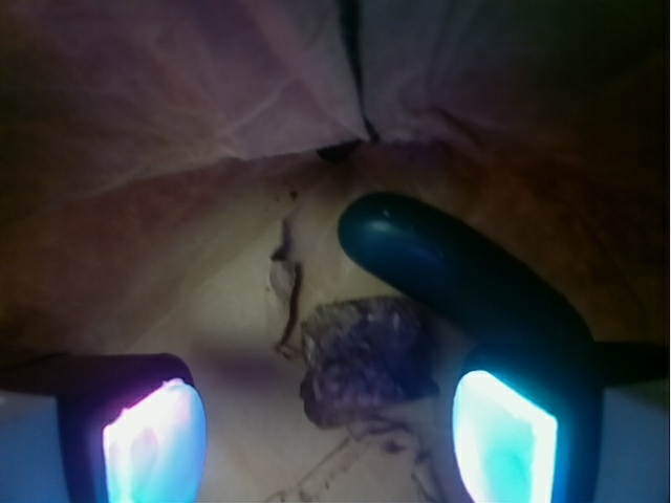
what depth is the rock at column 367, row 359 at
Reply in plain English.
The distance from the camera to the rock at column 367, row 359 is 7.8cm.
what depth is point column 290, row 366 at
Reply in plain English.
The distance from the camera to point column 290, row 366 is 10.1cm.
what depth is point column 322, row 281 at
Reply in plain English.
The distance from the camera to point column 322, row 281 is 10.1cm.
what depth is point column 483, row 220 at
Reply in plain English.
The distance from the camera to point column 483, row 220 is 9.6cm.
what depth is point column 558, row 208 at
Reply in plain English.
The distance from the camera to point column 558, row 208 is 8.9cm.
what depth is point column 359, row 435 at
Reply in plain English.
The distance from the camera to point column 359, row 435 is 9.8cm.
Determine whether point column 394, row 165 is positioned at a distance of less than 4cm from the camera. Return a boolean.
False
